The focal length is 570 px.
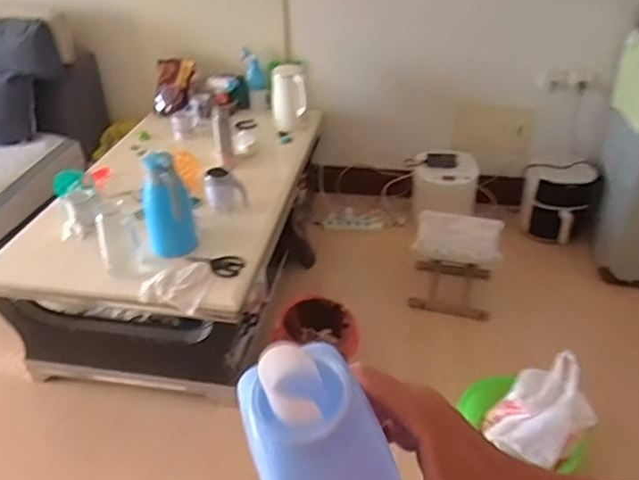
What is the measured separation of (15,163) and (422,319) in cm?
174.1

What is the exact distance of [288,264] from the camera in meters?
2.27

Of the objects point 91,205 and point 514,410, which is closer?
point 514,410

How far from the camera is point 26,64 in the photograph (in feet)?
7.66

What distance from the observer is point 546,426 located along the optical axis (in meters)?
1.38

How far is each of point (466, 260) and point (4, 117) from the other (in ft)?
6.43

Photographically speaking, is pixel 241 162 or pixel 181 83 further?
pixel 181 83

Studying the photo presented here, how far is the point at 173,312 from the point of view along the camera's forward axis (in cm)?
156.4

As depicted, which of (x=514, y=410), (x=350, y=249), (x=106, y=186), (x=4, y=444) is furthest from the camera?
(x=350, y=249)

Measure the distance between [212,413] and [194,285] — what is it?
1.459 feet

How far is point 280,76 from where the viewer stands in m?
2.24

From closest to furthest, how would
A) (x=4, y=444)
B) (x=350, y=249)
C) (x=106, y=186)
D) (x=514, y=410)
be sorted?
(x=514, y=410) < (x=4, y=444) < (x=106, y=186) < (x=350, y=249)

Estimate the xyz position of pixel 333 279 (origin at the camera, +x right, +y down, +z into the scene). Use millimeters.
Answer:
(54, 156, 2232)

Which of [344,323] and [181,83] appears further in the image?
[181,83]

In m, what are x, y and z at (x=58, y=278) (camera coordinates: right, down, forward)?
(-0.781, 0.116, 1.698)

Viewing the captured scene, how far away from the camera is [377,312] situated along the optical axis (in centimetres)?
213.2

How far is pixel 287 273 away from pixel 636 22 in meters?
1.53

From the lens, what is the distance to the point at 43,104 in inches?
96.32

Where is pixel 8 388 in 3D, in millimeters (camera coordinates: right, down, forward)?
(-1010, 483, 1844)

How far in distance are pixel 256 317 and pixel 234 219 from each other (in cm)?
36.3

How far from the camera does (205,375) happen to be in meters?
1.74

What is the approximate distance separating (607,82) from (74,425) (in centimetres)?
223.2

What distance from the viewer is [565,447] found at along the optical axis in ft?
4.63
